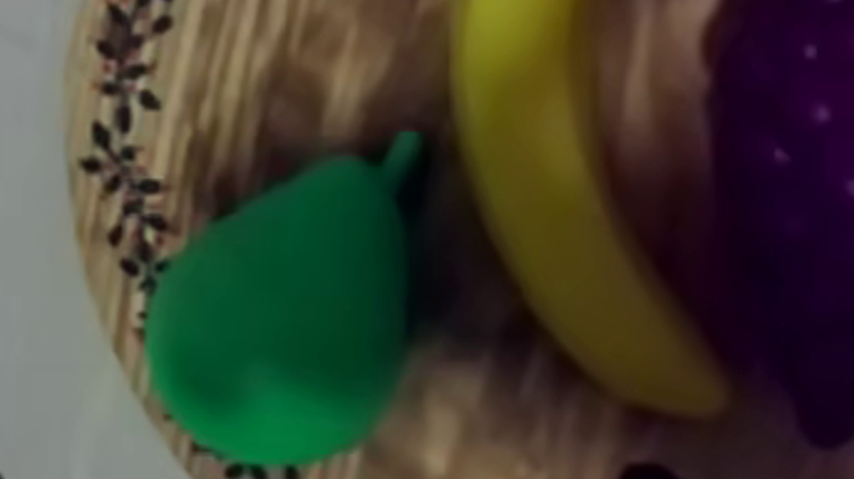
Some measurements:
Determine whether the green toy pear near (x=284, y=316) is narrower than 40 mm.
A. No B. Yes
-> A
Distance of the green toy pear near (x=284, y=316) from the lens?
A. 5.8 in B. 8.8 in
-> B
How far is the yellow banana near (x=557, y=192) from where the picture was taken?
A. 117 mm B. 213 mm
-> B
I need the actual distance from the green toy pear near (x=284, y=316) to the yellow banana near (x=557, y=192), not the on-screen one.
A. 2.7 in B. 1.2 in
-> A
